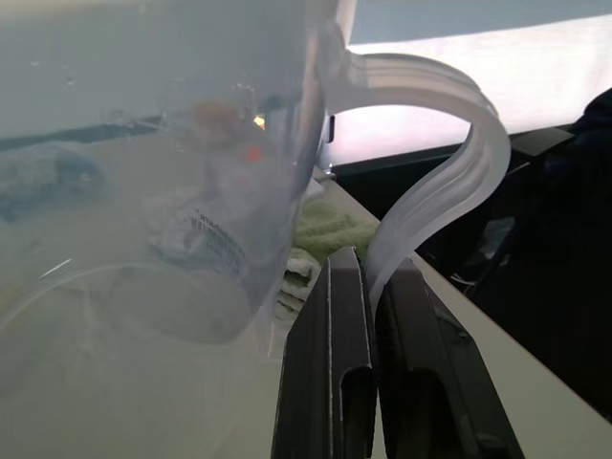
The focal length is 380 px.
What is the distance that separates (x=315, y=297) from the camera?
0.072m

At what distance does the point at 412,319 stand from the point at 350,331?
12mm

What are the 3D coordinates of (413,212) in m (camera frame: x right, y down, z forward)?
(0.022, -0.003, 0.075)

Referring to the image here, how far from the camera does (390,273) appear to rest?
7.4 cm

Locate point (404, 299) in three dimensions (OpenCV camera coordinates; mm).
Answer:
(19, 13, 69)

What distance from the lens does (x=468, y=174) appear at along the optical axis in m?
0.071

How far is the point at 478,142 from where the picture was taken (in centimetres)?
6.9

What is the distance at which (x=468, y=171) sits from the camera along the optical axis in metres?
0.071

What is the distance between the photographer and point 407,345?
2.45 inches

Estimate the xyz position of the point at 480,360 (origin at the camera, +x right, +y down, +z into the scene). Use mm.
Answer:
(30, 22, 63)

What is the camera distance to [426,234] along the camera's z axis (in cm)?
7.4

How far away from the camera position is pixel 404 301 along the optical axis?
6.9 cm

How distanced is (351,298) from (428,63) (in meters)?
0.044

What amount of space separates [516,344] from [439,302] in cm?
30.2

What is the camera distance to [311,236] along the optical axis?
0.969 ft
